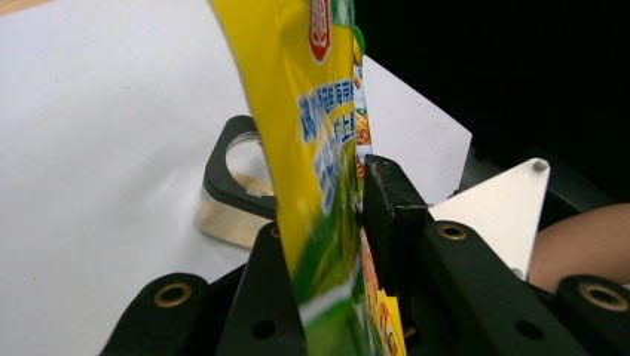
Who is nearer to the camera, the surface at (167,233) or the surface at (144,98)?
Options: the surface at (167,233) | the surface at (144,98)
the surface at (167,233)
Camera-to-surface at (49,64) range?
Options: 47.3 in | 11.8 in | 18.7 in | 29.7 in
11.8 in
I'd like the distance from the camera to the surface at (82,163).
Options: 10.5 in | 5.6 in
10.5 in
